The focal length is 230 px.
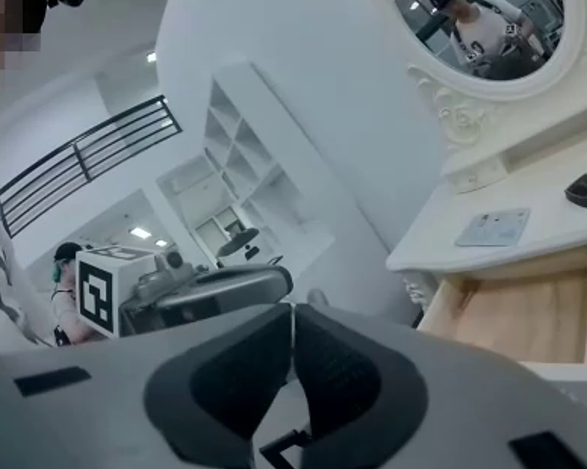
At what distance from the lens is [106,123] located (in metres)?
2.583

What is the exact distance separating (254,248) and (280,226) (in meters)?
0.730

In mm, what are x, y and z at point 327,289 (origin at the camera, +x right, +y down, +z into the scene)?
(171, 283, 1164)

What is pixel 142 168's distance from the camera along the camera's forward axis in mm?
2699

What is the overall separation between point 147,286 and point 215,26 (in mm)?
1762

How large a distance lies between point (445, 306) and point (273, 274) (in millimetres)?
493

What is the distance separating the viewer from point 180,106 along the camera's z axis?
8.595 feet

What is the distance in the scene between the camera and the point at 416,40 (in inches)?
19.18

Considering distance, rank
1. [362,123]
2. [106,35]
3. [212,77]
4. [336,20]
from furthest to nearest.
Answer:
1. [106,35]
2. [212,77]
3. [362,123]
4. [336,20]

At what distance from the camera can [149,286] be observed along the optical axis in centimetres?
17.4

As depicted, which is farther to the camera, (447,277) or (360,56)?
(360,56)

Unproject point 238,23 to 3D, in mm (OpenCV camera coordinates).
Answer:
(-334, -1211, 958)

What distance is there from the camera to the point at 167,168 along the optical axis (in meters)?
2.831

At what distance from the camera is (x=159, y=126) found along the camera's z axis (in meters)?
2.945

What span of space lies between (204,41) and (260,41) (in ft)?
2.439

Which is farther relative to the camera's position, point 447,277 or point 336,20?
point 336,20

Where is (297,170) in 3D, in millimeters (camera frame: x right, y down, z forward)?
(19, -335, 1160)

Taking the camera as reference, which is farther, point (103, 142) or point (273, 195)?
point (103, 142)

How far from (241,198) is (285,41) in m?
1.273

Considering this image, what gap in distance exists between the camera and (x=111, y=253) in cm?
18.9

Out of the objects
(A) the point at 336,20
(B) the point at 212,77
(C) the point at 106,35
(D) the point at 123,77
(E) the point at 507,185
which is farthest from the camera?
(D) the point at 123,77

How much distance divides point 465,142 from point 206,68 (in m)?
1.946

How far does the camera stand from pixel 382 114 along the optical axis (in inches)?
31.01
